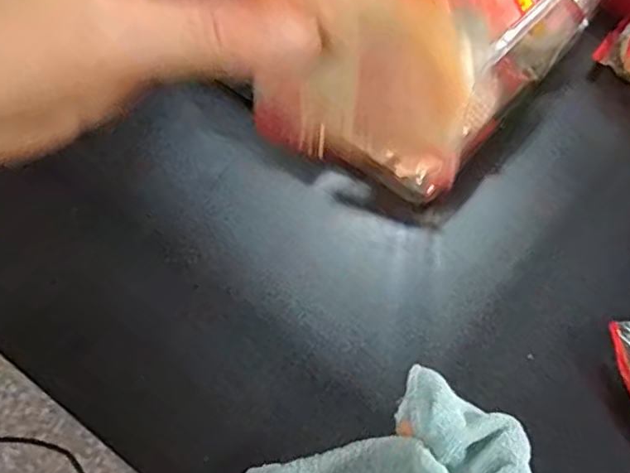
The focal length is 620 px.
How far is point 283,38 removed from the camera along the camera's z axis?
19.1cm

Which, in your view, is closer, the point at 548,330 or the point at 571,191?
the point at 548,330

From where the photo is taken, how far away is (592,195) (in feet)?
1.327

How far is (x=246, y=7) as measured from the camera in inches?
7.42

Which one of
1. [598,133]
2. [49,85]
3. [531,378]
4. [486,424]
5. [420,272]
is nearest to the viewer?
[49,85]

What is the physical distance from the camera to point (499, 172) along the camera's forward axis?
16.53 inches

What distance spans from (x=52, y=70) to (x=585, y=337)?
1.006ft

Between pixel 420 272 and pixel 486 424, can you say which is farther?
pixel 420 272

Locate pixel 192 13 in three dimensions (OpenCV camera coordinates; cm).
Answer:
(-3.3, -6.2, 18.1)

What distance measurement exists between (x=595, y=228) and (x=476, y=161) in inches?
3.68

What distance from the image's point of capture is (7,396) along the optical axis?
1104mm

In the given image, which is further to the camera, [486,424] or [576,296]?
[576,296]

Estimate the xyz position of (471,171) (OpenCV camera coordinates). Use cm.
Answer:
(10.9, -4.5, 42.0)

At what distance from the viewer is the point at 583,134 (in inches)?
17.22

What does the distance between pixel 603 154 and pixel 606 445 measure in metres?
0.213

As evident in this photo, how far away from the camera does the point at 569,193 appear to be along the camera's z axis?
1.337 ft

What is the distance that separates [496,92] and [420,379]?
211mm

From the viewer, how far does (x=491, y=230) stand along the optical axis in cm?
39.4

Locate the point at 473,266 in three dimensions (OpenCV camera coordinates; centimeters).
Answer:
(10.1, 1.9, 38.0)

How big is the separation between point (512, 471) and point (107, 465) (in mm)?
987

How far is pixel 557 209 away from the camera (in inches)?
15.80

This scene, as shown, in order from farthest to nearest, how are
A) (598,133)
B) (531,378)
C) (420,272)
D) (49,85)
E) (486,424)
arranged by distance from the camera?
(598,133), (420,272), (531,378), (486,424), (49,85)
